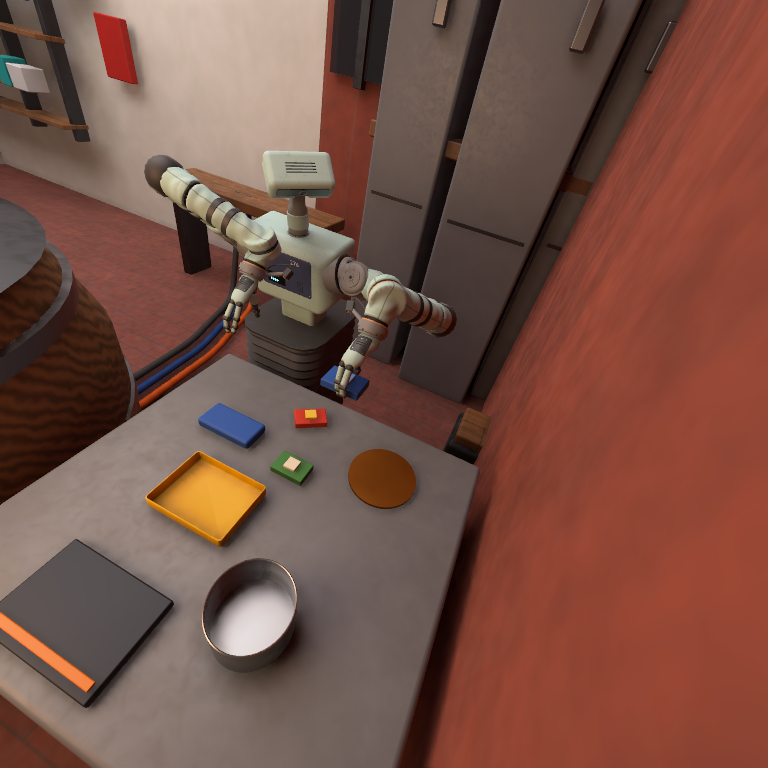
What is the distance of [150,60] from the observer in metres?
2.99

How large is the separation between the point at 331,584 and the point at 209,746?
28.2cm

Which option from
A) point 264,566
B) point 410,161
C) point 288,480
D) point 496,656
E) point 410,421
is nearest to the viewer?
point 496,656

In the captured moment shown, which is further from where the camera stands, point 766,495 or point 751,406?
point 751,406

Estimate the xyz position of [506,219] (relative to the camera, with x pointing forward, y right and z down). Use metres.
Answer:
(1.827, 0.616, -0.827)

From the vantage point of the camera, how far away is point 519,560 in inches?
23.26

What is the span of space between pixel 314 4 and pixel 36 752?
12.459ft

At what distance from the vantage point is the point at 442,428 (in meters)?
2.36

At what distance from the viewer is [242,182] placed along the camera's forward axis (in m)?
3.26

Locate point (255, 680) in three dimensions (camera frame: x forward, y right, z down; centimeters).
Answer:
(60.5, -21.4, 49.3)

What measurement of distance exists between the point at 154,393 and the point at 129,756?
1.89m

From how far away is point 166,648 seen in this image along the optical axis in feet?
2.02

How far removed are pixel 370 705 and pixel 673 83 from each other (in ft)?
5.27

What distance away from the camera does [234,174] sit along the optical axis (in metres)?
3.25

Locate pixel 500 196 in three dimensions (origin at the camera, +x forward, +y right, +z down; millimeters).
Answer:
(1784, 572, -920)

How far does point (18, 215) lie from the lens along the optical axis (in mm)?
1098

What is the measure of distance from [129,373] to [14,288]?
57.8 cm

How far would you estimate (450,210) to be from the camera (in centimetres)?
190.8

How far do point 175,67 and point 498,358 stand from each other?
11.353ft

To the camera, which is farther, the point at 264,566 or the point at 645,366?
the point at 264,566

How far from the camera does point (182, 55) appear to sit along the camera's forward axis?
2.87 meters

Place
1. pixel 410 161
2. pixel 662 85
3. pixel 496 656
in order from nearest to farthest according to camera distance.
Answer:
pixel 496 656 < pixel 662 85 < pixel 410 161

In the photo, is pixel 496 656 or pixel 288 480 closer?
pixel 496 656
